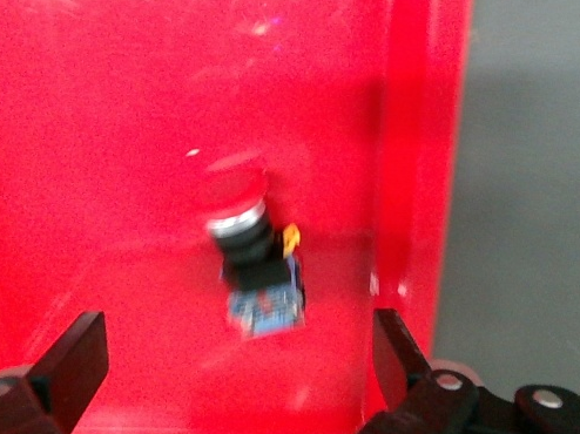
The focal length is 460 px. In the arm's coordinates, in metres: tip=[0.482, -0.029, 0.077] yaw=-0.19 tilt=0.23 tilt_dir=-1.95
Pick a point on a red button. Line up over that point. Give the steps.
Red button: pixel (249, 263)
Where the gripper would land: (252, 270)
Gap right in the image ~ -0.002 m
Gap up in the image ~ 0.003 m
Image right, in the arm's axes = (cos(yaw), sin(yaw)) = (cos(-0.19), sin(-0.19)) = (0.982, -0.189)
Image up, in the arm's axes = (-sin(yaw), cos(yaw)) = (0.189, 0.982)
Move = gap right * image right + gap up * image up = -0.002 * (0.982, -0.189) + 0.003 * (0.189, 0.982) = (-0.001, 0.003) m
Target = tip + move = (0.482, -0.029) + (-0.001, 0.003) = (0.481, -0.026) m
Length of the move = sqrt((-0.001)**2 + 0.003**2) = 0.003 m
Lined up to begin with (within 0.02 m)? 0.003 < 0.02, so yes
